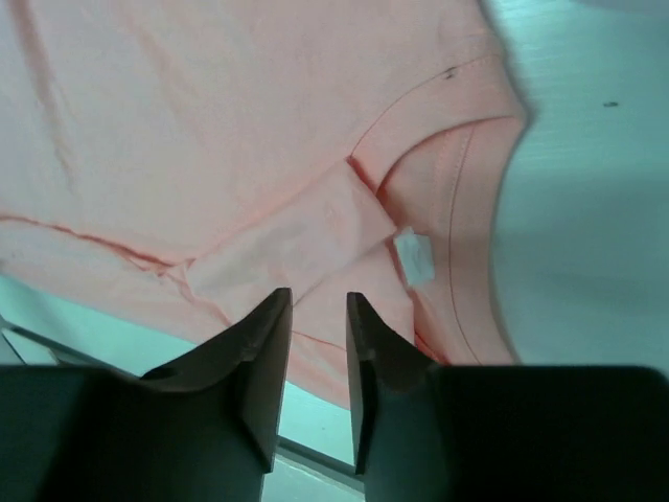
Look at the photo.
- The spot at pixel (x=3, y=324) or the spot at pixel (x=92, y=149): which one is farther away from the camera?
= spot at pixel (x=3, y=324)
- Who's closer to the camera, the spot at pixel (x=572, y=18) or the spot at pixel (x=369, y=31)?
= spot at pixel (x=572, y=18)
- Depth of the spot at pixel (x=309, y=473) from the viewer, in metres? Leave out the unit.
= 0.408
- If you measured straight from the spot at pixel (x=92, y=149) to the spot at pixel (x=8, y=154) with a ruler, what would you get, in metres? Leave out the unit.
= 0.145
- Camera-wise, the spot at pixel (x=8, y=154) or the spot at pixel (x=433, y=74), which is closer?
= spot at pixel (x=433, y=74)
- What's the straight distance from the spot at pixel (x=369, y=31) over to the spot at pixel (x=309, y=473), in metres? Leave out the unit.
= 0.395
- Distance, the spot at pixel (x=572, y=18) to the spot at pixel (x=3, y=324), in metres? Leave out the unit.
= 0.977
